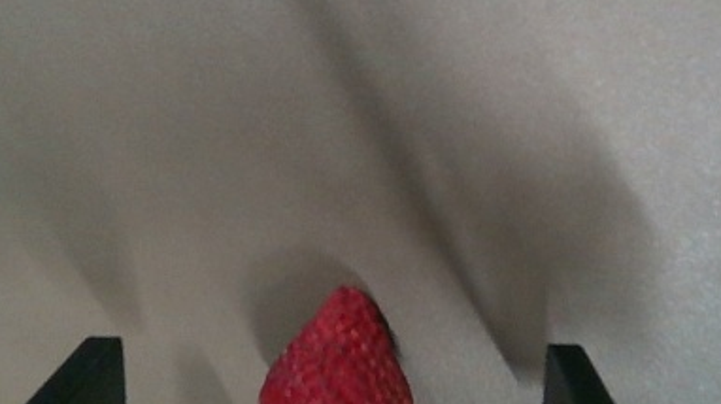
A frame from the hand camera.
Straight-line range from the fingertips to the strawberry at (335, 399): 18 millimetres.
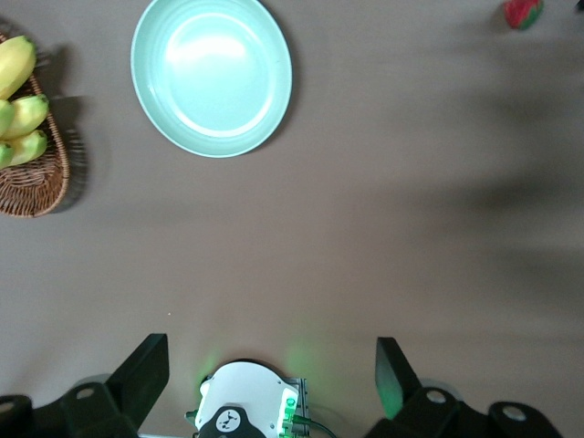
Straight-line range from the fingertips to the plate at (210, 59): 390 millimetres.
